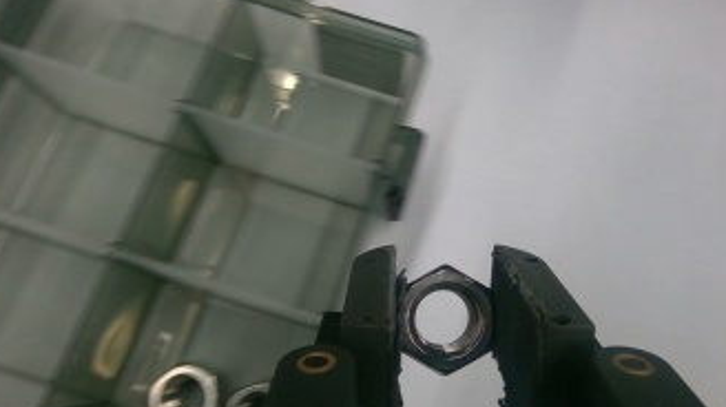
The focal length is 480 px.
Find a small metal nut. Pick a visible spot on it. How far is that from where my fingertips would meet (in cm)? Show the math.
Where the fingertips would meet: at (446, 284), depth: about 11.2 cm
Small metal nut: at (182, 392), depth: about 16.2 cm
Forward = object depth - fingertip depth = 16.2 - 11.2 = 5.0 cm
Right of the fingertips: about -8.5 cm
Down from the fingertips: about 4.0 cm
Straight-line distance = sqrt(forward^2 + right^2 + down^2) = sqrt(5.0^2 + (-8.5)^2 + 4.0^2) = 10.6 cm
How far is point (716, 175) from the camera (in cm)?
19.8
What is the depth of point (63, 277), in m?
0.169
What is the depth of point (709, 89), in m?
0.207
